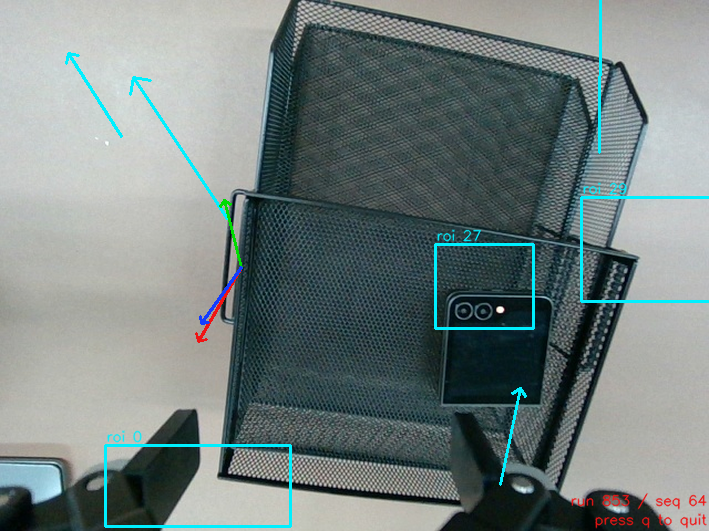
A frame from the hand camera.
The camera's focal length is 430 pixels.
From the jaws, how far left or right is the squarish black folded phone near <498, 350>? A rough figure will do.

108 millimeters to the right.

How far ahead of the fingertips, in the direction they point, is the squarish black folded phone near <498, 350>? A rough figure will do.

127 millimeters.

